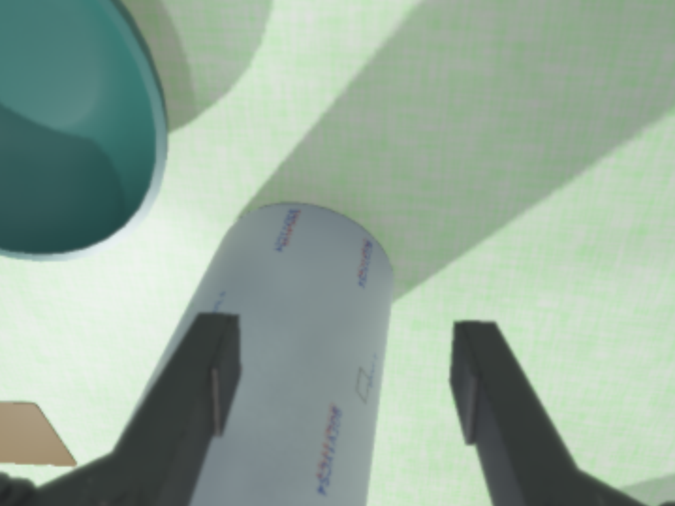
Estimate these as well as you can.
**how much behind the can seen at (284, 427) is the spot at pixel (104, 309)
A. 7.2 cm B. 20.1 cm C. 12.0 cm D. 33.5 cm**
C. 12.0 cm

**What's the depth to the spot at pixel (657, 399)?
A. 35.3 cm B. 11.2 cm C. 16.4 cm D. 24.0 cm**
D. 24.0 cm

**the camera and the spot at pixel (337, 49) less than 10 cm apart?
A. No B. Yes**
A. No

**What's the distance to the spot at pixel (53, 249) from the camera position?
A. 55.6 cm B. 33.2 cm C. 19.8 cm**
C. 19.8 cm

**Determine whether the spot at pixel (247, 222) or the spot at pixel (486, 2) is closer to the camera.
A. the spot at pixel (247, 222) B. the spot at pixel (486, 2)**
B. the spot at pixel (486, 2)

